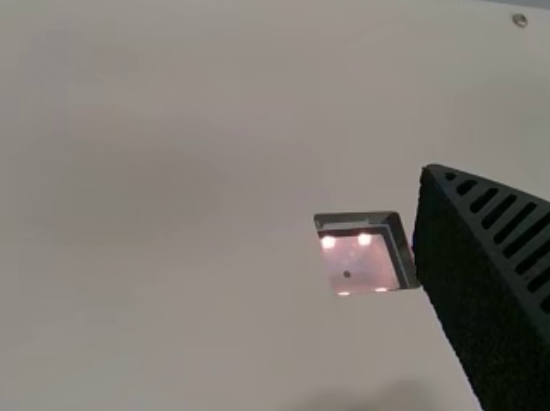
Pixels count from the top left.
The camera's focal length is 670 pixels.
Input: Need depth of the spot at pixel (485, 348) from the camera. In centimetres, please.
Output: roughly 10.5 centimeters
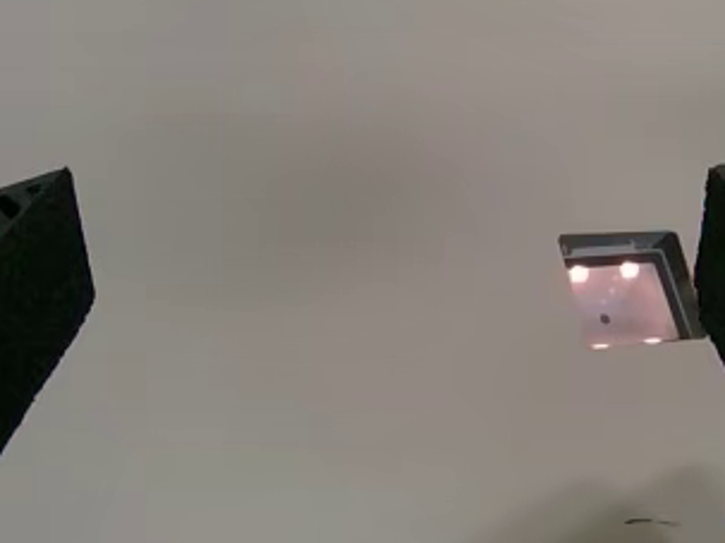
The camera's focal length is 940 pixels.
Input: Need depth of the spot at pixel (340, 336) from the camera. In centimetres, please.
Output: roughly 35.3 centimeters
